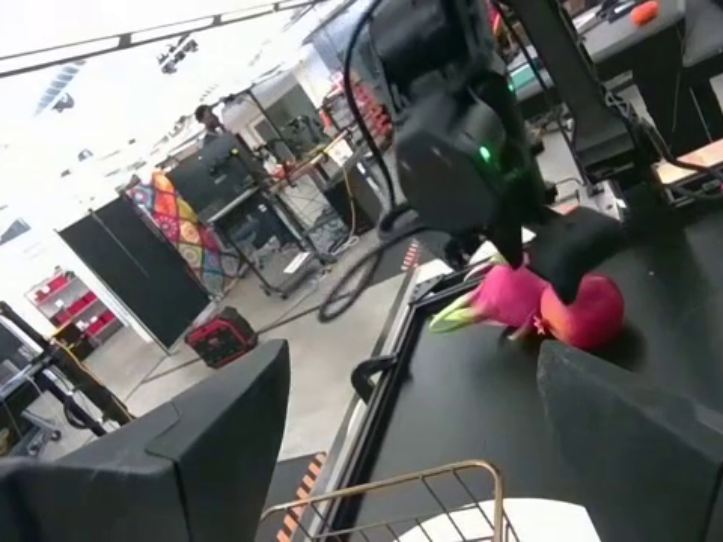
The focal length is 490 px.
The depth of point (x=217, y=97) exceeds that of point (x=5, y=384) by 2.24 m.
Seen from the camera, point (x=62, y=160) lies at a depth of 4.31 m.
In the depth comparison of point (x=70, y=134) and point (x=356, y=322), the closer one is point (x=356, y=322).
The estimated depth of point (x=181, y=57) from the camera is 4.66 m.
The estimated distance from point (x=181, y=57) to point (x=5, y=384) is 3.33 m.
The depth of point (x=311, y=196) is 4.72 m.
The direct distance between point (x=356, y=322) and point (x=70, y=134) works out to 3.22 m.
